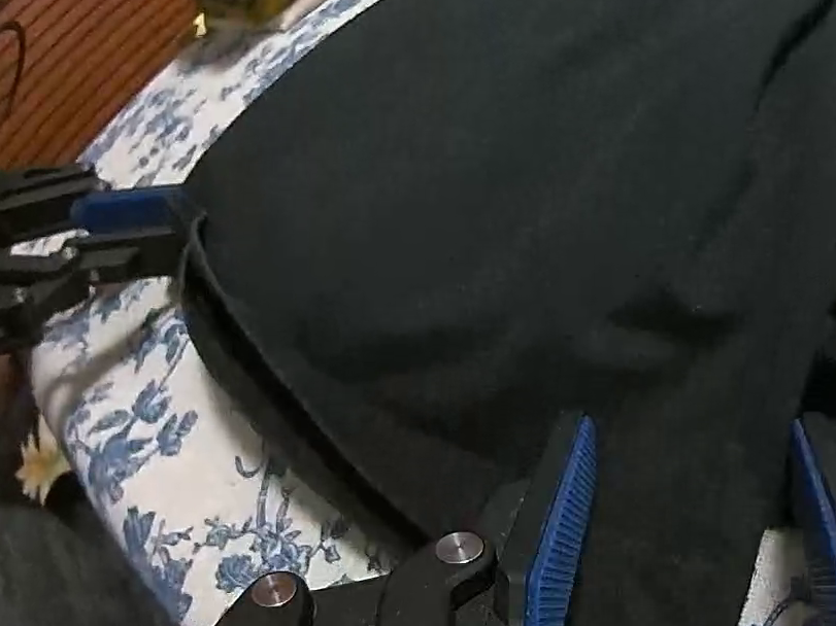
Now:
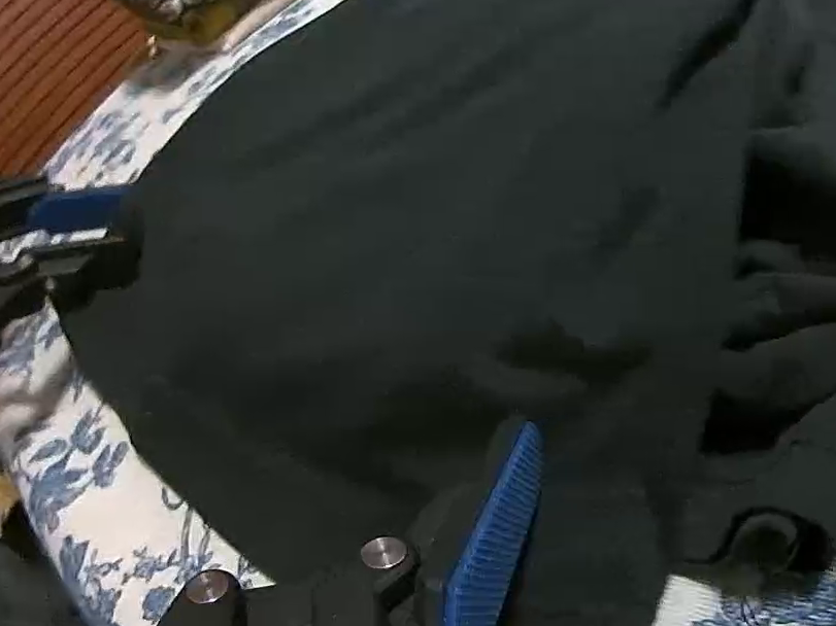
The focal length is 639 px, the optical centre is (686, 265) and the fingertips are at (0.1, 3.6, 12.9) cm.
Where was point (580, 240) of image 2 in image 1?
[689, 210]
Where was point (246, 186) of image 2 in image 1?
[322, 160]
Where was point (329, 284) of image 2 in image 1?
[418, 255]
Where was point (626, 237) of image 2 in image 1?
[732, 208]
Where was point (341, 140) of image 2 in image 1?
[421, 115]
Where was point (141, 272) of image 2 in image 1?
[200, 251]
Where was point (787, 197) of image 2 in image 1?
out of view
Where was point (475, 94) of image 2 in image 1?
[559, 72]
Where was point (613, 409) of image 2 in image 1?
[713, 373]
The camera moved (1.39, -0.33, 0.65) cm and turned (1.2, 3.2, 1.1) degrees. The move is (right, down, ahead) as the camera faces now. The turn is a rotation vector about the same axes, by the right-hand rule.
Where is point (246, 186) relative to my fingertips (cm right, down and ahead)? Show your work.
In image 1: (322, 160)
Lens distortion: too large to triangulate
Depth ≈ 16.7 cm
Right of the camera ≈ -14.0 cm
Down from the camera ≈ -2.5 cm
From the fingertips = (right, down, depth) - fingertips = (-14.0, -2.5, 16.7) - (0.1, 3.6, 12.9) = (-14.1, -6.1, 3.8) cm
Between the fingers? no
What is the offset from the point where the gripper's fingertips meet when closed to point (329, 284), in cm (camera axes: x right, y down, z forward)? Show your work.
In image 1: (418, 255)
Lens distortion: too large to triangulate
Depth ≈ 13.9 cm
Right of the camera ≈ -8.8 cm
Down from the camera ≈ 0.5 cm
From the fingertips = (right, down, depth) - fingertips = (-8.8, 0.5, 13.9) - (0.1, 3.6, 12.9) = (-8.9, -3.1, 1.0) cm
Between the fingers? no
